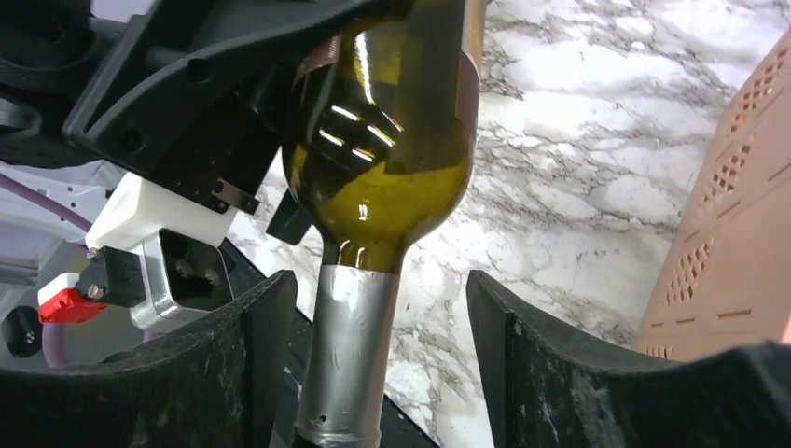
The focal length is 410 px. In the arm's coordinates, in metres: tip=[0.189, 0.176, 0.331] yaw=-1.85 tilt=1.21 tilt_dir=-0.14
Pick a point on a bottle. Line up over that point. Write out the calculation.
Bottle: at (380, 139)
Going straight down, the gripper lands at: (383, 277)
Gap right in the picture: about 0.011 m
Gap up in the picture: about 0.039 m
Picture right, in the arm's axes = (cos(yaw), sin(yaw)) = (cos(-1.85), sin(-1.85)) = (-0.276, -0.961)
Picture up, in the arm's axes = (-sin(yaw), cos(yaw)) = (0.961, -0.276)
Move = gap right * picture right + gap up * picture up = 0.011 * (-0.276, -0.961) + 0.039 * (0.961, -0.276) = (0.034, -0.021) m
Target = tip + move = (0.189, 0.176) + (0.034, -0.021) = (0.223, 0.155) m
Distance to move = sqrt(0.034^2 + (-0.021)^2) = 0.040 m
Lined up before the move (within 0.02 m)? 0.040 >= 0.02, so no
